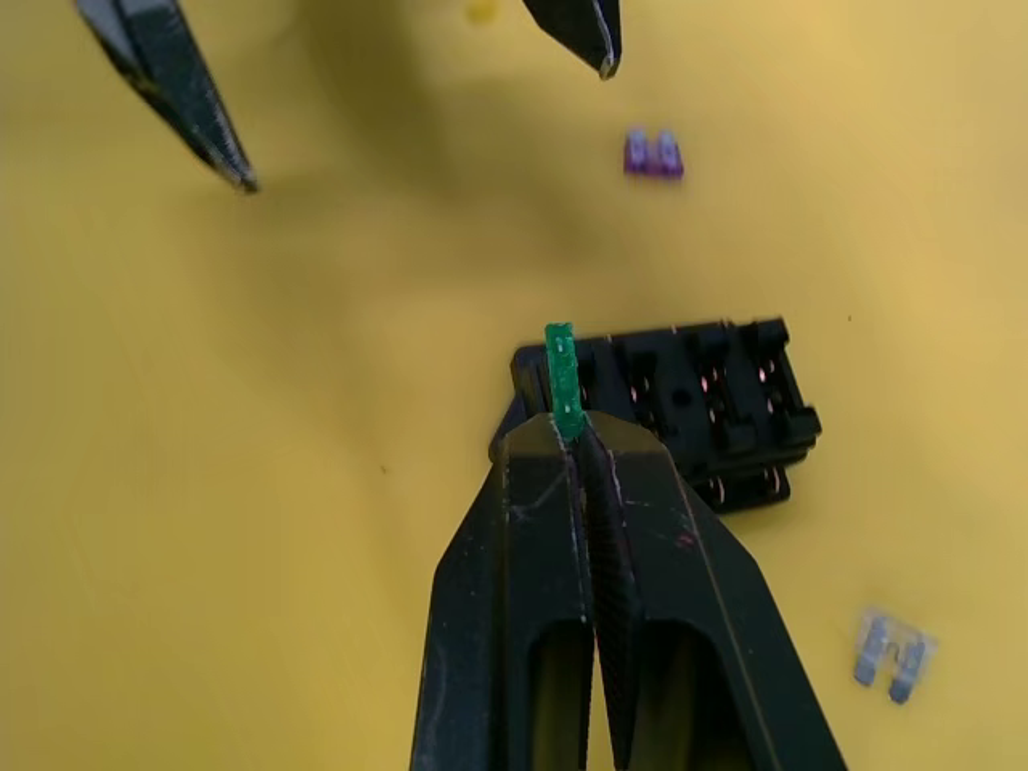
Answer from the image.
Question: Thinking about the grey fuse @ (x=893, y=652), would the green fuse @ (x=559, y=373) need to go farther away from the camera or closer to the camera to end up in the same spot?
Answer: farther

Question: compared to the green fuse @ (x=559, y=373), is the purple fuse @ (x=652, y=155) farther from or closer to the camera?
Answer: farther

Question: Is the grey fuse @ (x=893, y=652) wider than a width of 0.03 meters? True or false?
Answer: False

